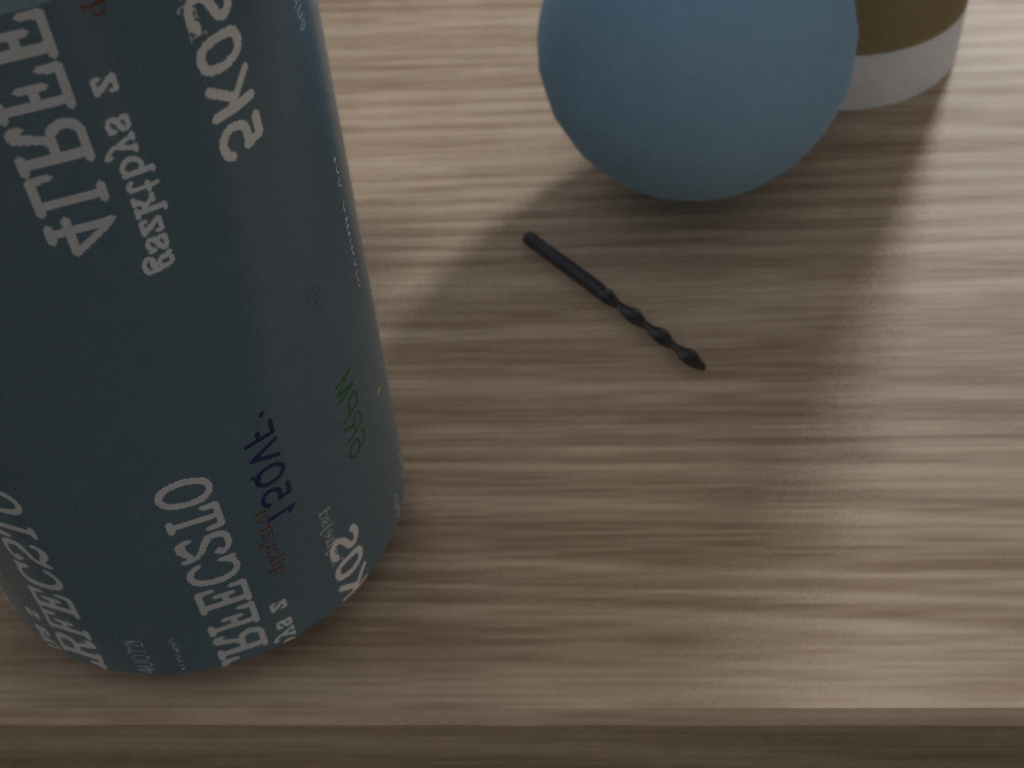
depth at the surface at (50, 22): 0.132 metres
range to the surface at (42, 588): 0.201 metres
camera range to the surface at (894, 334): 0.265 metres
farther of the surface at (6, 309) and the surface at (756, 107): the surface at (756, 107)
